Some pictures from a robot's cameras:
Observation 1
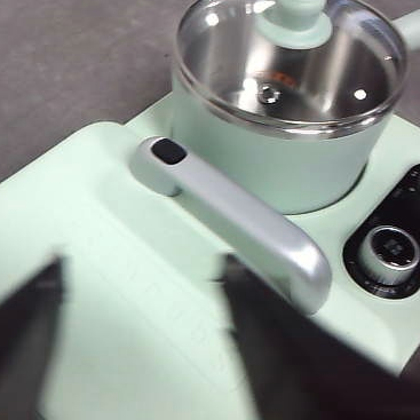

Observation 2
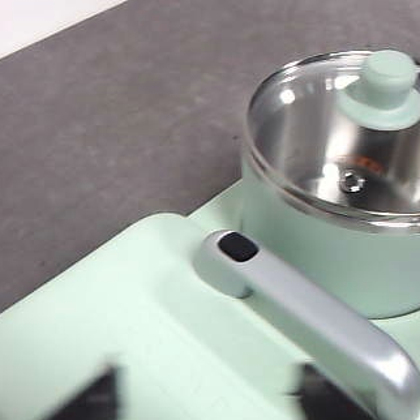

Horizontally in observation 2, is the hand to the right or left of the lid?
left
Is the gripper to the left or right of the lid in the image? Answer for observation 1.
left
